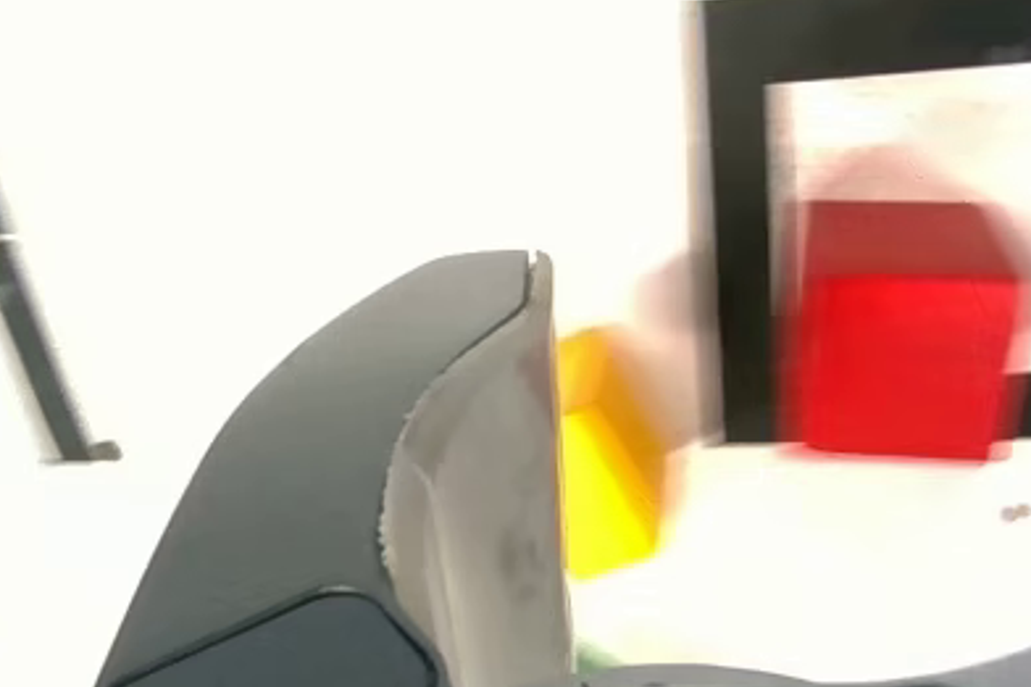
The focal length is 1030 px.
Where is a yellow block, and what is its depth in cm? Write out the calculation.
Pixel: (611, 443)
Opposite edges: (608, 332), (616, 566)
Span in the image = sqrt((616 - 608)^2 + (566 - 332)^2) = 234 px
Actual span ≈ 5.5 cm
Distance from the camera = focal length * actual span / span in the image = 1030 * 5.5 / 234 = 24.2 cm
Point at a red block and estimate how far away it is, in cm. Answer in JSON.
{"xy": [903, 319], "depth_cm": 19.1}
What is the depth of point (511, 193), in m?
0.235
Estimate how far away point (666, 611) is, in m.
0.285
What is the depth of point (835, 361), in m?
0.198
